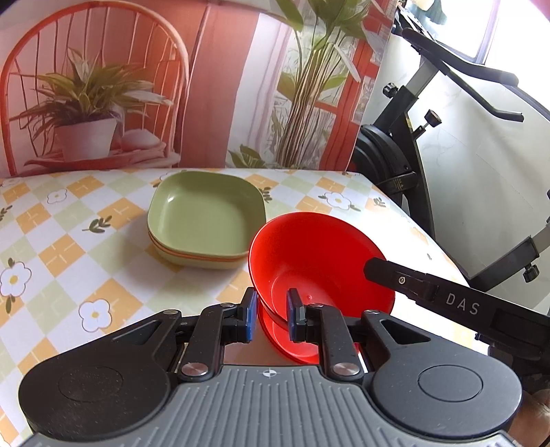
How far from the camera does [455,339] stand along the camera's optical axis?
30.5cm

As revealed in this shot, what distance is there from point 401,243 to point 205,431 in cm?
48.6

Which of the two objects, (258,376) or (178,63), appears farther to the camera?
(178,63)

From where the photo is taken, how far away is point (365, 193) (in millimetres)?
554

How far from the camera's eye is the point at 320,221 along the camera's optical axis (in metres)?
0.21

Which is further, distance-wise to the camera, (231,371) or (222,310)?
(222,310)

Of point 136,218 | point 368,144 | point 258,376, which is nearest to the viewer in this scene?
point 258,376

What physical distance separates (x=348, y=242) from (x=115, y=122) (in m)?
0.50

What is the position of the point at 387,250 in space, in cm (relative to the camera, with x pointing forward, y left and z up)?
(41.9, -20.8, -3.3)

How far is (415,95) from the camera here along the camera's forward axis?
0.61 m

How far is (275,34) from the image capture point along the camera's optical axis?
428 mm

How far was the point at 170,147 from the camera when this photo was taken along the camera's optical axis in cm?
53.4

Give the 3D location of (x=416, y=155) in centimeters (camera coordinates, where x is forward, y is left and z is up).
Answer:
(67.5, -45.1, 23.5)

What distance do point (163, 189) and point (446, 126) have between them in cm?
102.1

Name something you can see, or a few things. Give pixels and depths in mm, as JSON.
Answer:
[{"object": "table", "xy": [69, 248], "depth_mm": 264}, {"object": "exercise bike", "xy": [413, 155], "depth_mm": 683}, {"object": "red bowl", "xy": [320, 261], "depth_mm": 220}, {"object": "printed backdrop", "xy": [172, 86], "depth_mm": 429}]

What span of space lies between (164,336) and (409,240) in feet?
1.65

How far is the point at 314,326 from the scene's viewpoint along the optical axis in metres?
0.10

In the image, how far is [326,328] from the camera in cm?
8.3
